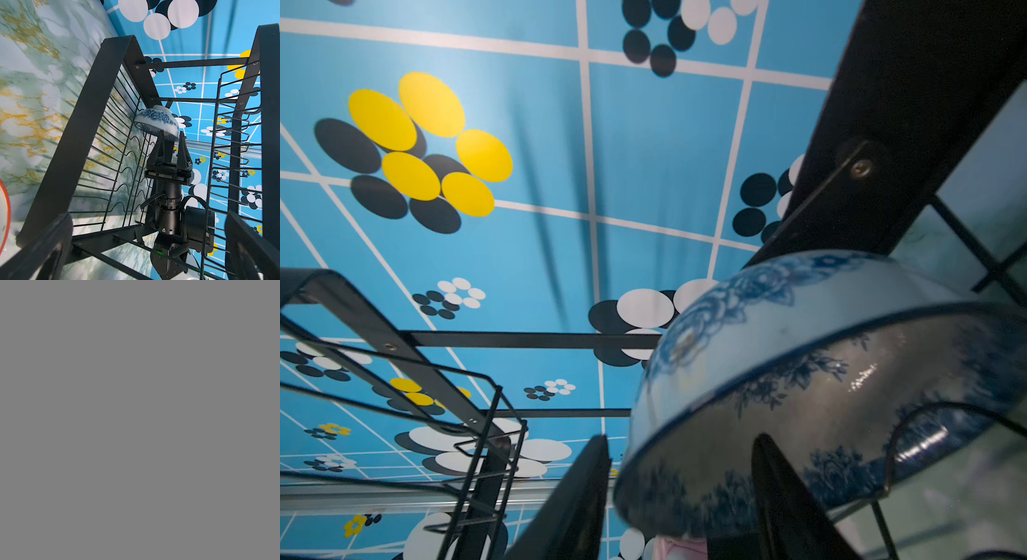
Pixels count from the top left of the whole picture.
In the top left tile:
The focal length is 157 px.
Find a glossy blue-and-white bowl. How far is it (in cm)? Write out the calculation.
Location: (157, 120)
Opposite edges: (137, 113), (179, 127)
Apparent size = sqrt((179 - 137)**2 + (127 - 113)**2) = 44 px
Actual size ~ 10.2 cm
Distance = focal length * actual size / apparent size = 157 * 10.2 / 44 = 36.4 cm
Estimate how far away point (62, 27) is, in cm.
20.5
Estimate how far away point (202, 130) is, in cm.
73.5
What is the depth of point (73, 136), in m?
0.19
